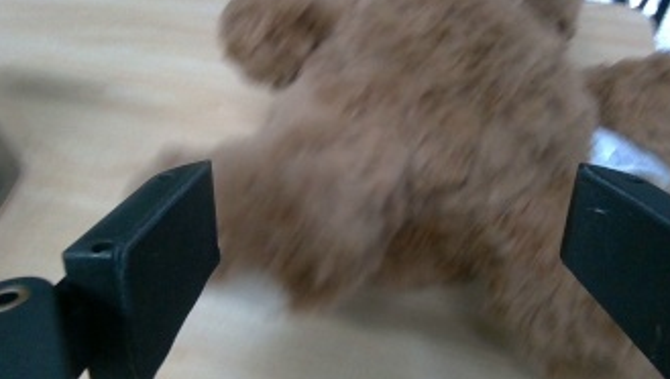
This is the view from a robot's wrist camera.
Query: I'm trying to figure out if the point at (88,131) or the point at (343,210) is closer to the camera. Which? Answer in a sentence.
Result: The point at (343,210) is nearer.
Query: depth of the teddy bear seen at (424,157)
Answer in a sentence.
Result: Its depth is about 0.149 metres.
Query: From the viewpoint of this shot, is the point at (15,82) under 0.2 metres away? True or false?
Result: false
